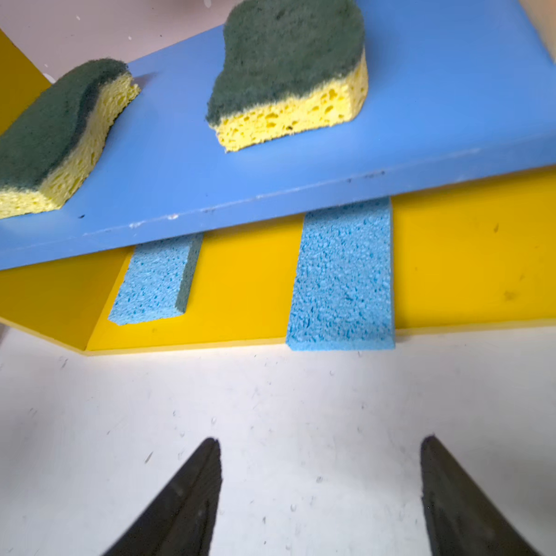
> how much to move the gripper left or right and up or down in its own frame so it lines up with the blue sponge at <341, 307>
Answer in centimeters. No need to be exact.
Shift 2 cm right and 3 cm down.
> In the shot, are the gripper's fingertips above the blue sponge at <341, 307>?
No.
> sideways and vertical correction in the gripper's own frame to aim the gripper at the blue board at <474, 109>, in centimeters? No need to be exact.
The gripper should go 6 cm right and 9 cm up.
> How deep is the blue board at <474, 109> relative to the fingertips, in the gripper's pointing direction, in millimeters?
63 mm more.
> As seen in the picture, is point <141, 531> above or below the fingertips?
Point <141, 531> appears below the fingertips in the picture.
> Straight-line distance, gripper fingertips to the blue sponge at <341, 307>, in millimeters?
My estimate: 133 mm.
